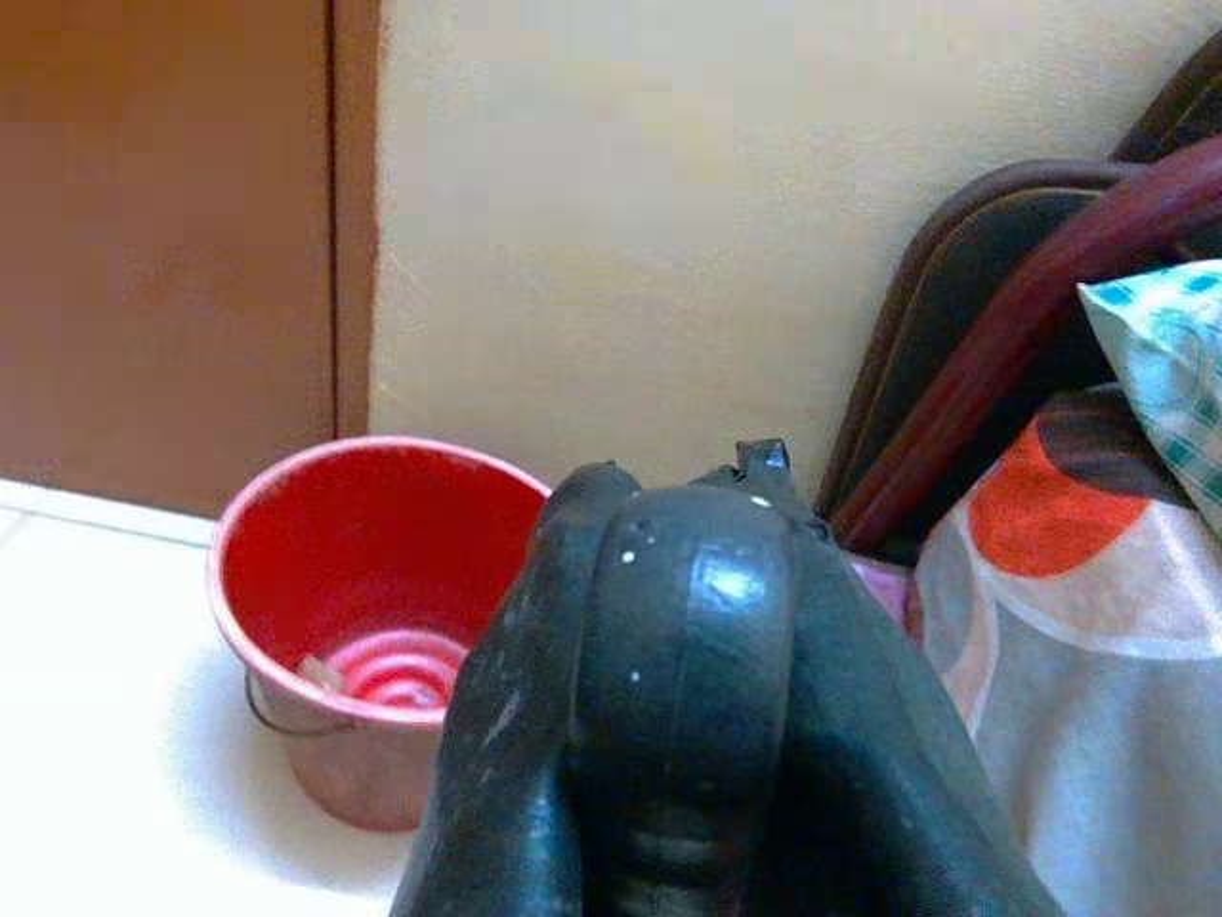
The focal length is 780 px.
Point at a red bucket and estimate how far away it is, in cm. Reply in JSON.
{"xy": [379, 639], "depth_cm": 76.4}
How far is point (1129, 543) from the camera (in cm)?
41.6
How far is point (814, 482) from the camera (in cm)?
76.8
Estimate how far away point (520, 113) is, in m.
0.566
